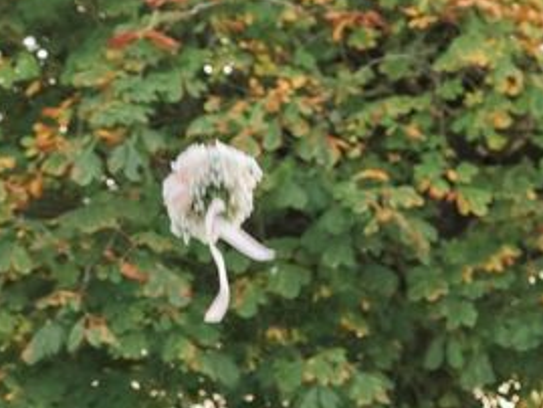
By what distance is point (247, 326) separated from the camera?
63.3 ft

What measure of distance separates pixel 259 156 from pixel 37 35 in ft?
7.59

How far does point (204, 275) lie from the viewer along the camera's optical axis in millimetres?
19528

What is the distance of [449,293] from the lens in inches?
740

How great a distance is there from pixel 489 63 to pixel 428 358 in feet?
6.68

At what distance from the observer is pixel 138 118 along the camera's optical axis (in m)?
17.9

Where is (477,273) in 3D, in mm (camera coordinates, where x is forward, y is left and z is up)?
(19138, -1364, -462)

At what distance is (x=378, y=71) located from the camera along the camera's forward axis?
19833mm

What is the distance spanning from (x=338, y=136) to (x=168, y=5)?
56.0 inches

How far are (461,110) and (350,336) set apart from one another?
1.71 meters

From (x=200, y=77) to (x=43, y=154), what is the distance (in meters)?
1.39

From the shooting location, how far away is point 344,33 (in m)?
19.4

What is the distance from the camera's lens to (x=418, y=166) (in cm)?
1862

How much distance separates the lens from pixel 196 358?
58.6 ft

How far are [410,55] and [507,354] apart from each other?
6.86 ft

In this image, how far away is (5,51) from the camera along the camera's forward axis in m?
19.7

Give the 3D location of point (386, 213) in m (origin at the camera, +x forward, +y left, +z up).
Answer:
(17.93, -0.71, -0.06)

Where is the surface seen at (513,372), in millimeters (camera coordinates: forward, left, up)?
(19335, -1620, -1128)
